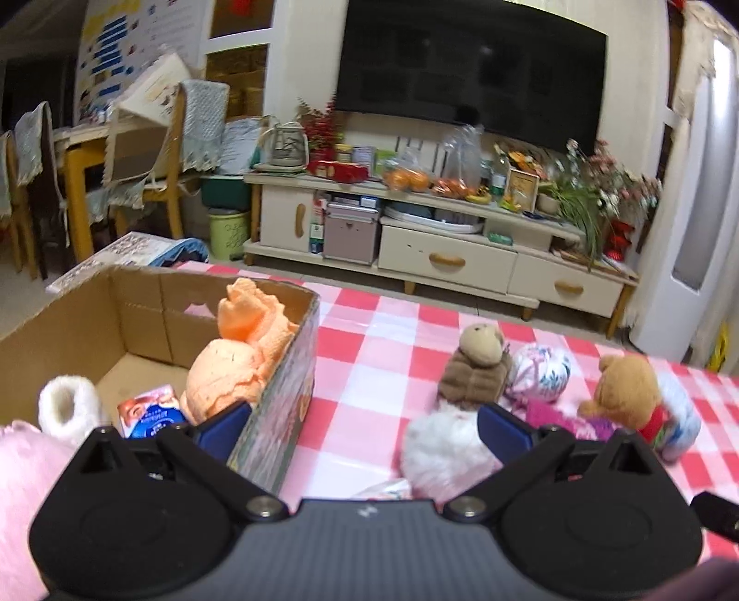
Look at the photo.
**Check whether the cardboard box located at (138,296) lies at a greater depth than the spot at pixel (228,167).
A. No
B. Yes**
A

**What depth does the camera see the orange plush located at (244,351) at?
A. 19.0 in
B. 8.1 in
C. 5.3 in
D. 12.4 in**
B

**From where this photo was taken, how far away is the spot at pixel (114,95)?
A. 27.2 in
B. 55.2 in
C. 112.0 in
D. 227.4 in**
B

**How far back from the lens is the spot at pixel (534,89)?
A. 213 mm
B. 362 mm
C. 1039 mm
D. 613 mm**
C

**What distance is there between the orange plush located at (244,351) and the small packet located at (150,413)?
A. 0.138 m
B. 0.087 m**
B

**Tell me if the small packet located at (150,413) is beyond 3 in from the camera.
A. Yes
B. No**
A

